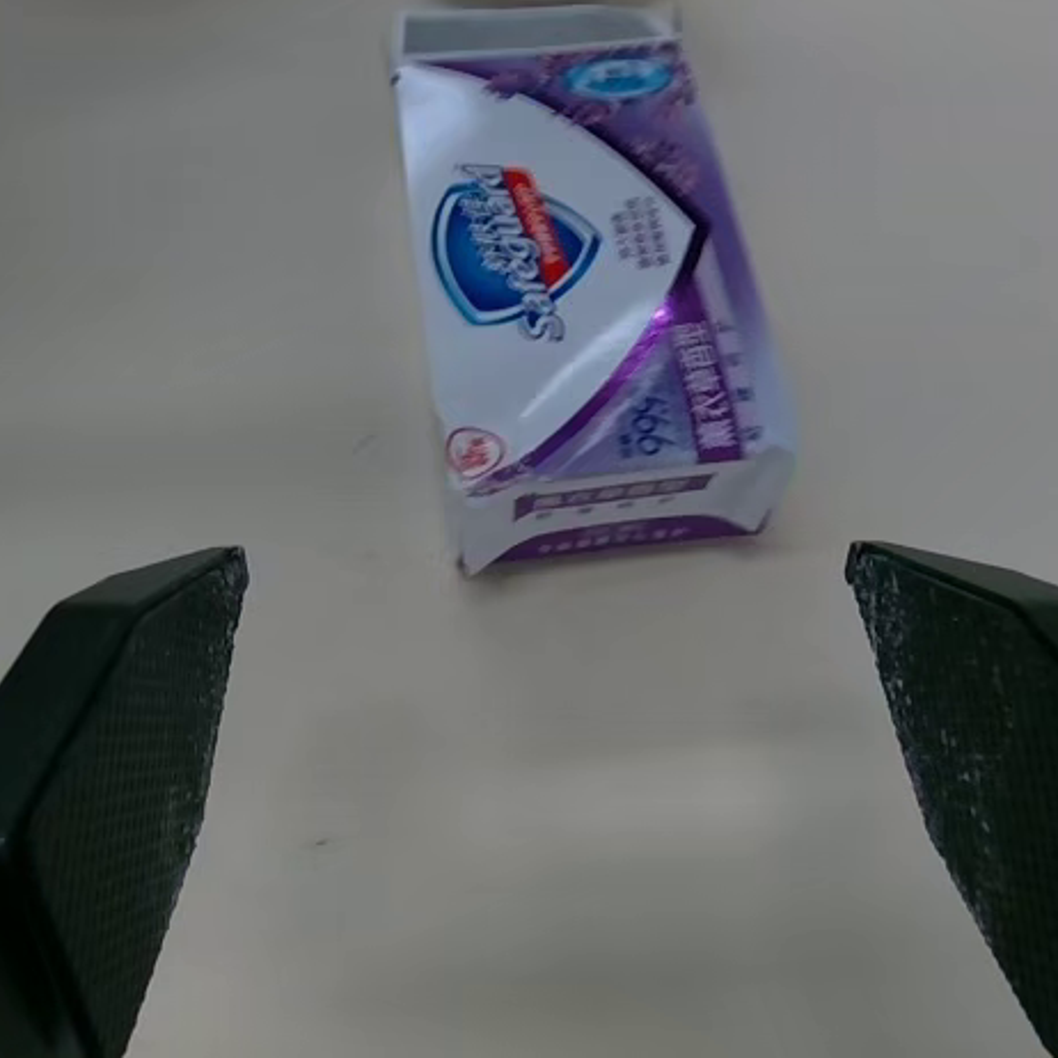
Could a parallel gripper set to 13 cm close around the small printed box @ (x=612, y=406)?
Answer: Yes
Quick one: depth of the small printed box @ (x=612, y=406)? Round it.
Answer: 15 cm
